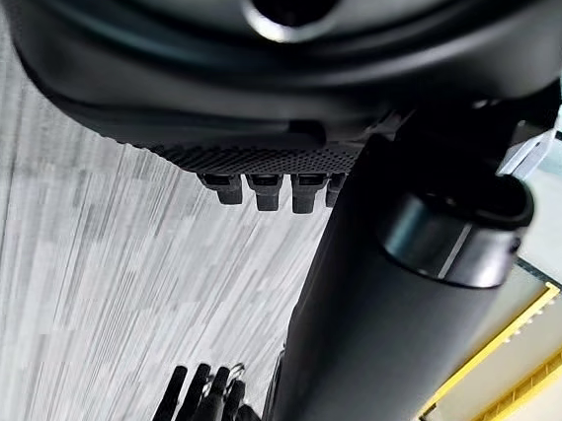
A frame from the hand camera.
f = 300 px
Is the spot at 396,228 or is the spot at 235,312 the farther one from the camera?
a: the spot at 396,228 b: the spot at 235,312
b
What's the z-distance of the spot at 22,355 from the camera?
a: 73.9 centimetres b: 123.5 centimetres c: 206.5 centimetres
a
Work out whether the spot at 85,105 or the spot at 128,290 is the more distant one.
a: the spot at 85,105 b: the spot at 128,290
b
